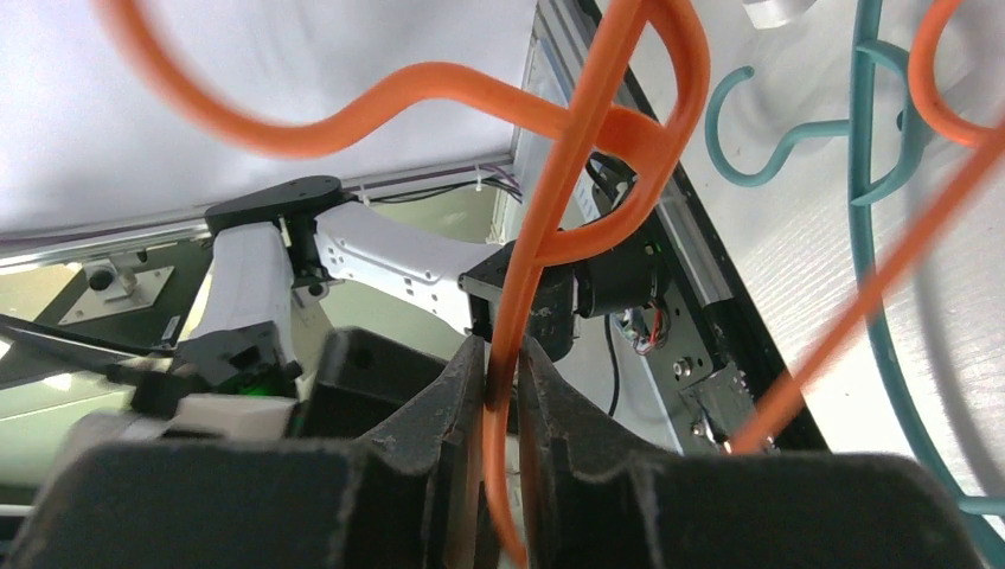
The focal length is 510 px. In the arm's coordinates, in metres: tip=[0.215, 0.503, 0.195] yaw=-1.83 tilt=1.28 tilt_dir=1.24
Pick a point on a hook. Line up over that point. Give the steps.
Hook: pixel (825, 129)
Going straight down, the gripper lands at: (975, 228)
Error right in the picture: about -0.068 m
Error up in the picture: about 0.005 m
Picture right, in the arm's axes = (cos(yaw), sin(yaw)) = (cos(-1.83), sin(-1.83)) = (-0.256, -0.967)
Picture up, in the arm's axes = (-sin(yaw), cos(yaw)) = (0.967, -0.256)
Move = error right * picture right + error up * picture up = -0.068 * (-0.256, -0.967) + 0.005 * (0.967, -0.256) = (0.022, 0.064) m
Goal = tip + move = (0.215, 0.503) + (0.022, 0.064) = (0.237, 0.567) m
Distance to move = sqrt(0.022^2 + 0.064^2) = 0.068 m
Lined up to begin with (within 0.02 m)? 0.068 >= 0.02, so no
